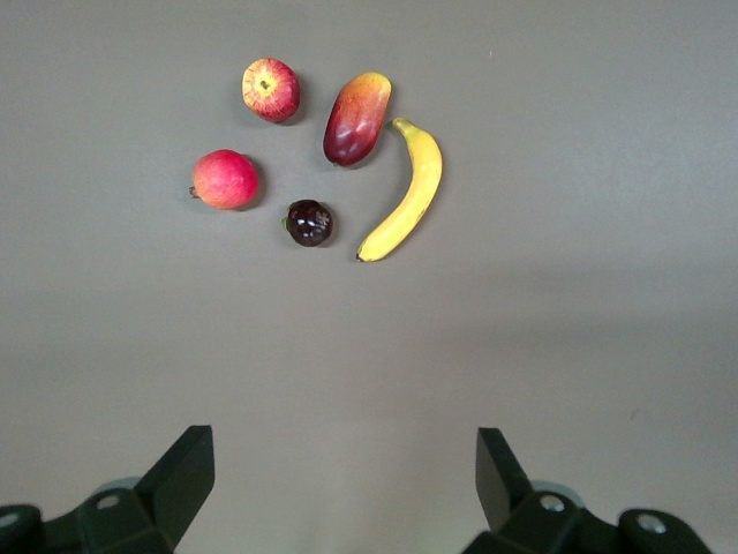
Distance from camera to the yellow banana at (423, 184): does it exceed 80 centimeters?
No.
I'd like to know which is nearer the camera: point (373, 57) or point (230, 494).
Point (373, 57).
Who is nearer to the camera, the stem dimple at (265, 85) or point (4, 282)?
The stem dimple at (265, 85).
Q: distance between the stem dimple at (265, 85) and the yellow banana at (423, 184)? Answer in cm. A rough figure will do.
22 centimeters.
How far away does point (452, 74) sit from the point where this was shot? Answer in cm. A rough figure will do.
58 centimeters.
